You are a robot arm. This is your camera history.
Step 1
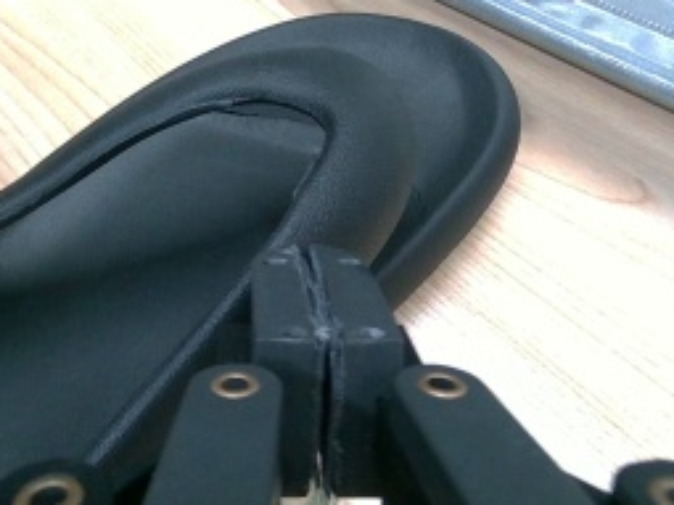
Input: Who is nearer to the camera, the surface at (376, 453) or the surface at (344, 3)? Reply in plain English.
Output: I'd say the surface at (376, 453).
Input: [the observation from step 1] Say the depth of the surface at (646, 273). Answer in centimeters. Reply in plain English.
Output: That's 17.0 cm.
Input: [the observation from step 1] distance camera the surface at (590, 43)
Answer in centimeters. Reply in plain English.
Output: The surface at (590, 43) sits about 20.8 cm away.
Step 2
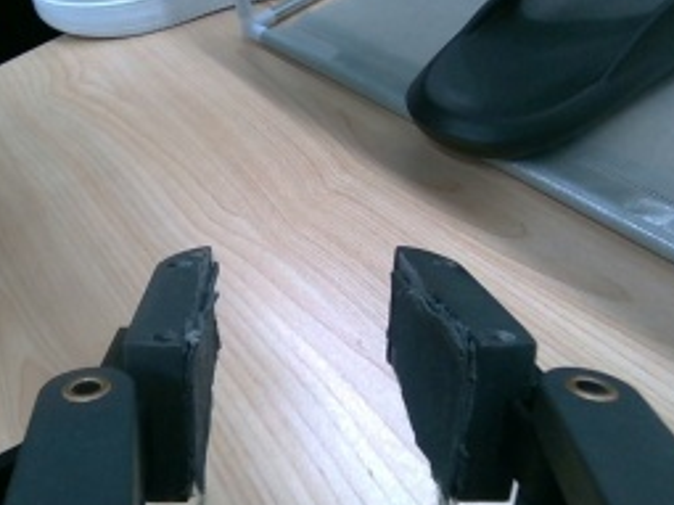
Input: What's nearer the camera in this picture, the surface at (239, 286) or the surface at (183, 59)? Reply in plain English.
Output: The closer one is the surface at (239, 286).
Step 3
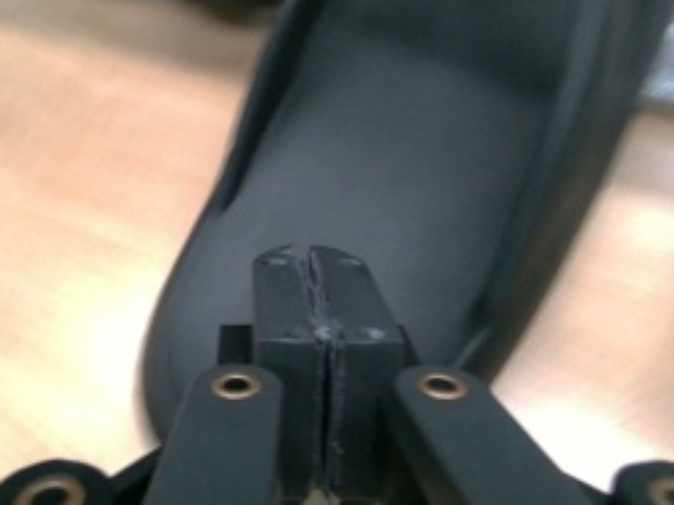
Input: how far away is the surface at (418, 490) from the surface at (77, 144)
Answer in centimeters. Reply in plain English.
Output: I'd say 20.5 cm.
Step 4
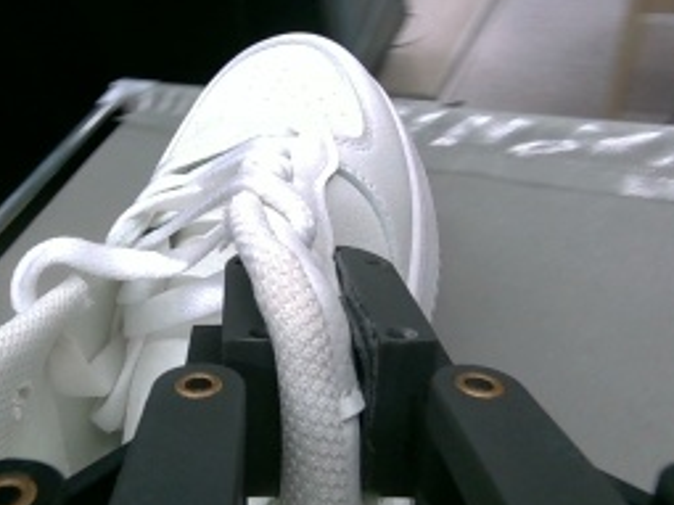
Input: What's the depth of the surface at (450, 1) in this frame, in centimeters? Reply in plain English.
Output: Roughly 204.7 cm from the viewpoint.
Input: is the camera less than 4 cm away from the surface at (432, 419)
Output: Nope.
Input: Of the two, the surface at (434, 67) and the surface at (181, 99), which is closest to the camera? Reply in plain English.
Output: The surface at (181, 99) is closest.
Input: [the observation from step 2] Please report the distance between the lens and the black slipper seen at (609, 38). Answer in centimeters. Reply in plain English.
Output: I'd say 31.2 cm.
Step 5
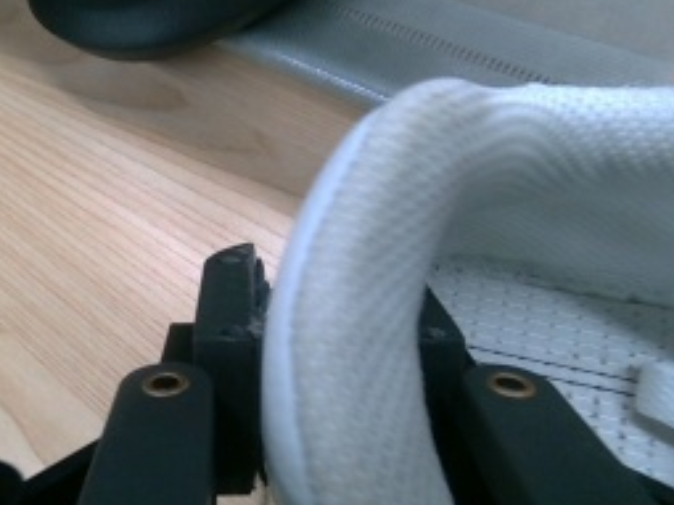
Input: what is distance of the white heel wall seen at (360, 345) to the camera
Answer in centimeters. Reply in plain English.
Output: 6.8 cm from the camera.
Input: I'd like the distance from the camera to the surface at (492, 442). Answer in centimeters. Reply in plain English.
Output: It's roughly 6.5 cm from the lens.
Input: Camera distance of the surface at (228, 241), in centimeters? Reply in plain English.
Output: Approximately 16.9 cm.
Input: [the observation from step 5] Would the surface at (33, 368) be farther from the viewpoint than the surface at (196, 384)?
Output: Yep.
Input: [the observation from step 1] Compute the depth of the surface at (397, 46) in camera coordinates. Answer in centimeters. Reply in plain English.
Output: Depth: 19.8 cm.
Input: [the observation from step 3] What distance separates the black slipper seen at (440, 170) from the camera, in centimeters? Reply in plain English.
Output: About 18.1 cm.
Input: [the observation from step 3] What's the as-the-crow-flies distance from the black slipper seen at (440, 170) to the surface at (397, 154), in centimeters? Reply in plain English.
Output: It comes to 1.4 cm.
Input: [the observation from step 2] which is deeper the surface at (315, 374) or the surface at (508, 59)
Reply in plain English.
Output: the surface at (508, 59)
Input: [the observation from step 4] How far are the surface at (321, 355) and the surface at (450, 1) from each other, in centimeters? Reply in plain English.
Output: About 218.4 cm apart.
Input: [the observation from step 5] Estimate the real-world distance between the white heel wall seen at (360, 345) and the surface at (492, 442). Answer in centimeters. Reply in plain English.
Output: Approximately 1.8 cm.
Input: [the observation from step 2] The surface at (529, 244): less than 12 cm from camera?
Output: Nope.
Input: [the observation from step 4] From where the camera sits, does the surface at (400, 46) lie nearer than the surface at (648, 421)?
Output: Nope.
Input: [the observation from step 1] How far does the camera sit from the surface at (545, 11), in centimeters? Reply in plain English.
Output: The depth is 21.8 cm.
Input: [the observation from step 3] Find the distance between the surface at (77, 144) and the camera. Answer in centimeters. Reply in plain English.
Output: About 22.2 cm from the camera.
